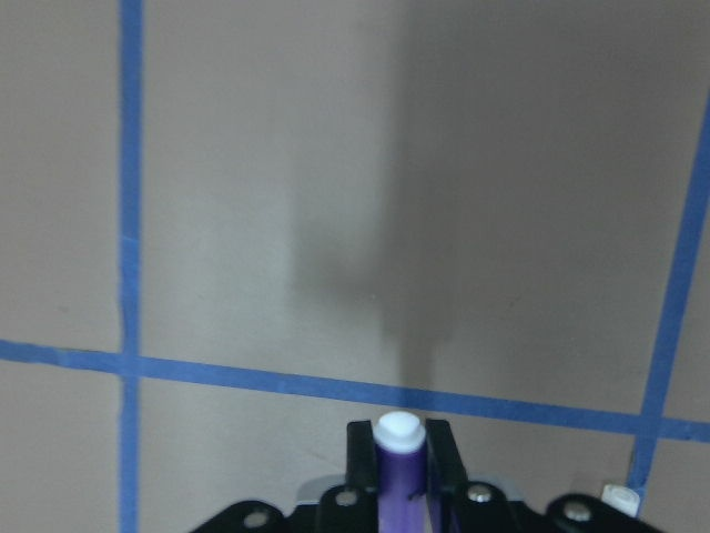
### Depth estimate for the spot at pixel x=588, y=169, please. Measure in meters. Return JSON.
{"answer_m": 0.214}

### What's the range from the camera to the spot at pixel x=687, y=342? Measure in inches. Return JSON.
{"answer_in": 8.9}

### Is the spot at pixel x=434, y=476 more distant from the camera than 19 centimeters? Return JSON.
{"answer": false}

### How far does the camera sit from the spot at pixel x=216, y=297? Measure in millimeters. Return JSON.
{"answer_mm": 231}

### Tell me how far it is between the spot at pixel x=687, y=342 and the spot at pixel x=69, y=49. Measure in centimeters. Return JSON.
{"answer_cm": 29.3}

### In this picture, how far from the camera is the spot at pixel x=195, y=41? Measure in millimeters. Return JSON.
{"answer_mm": 210}

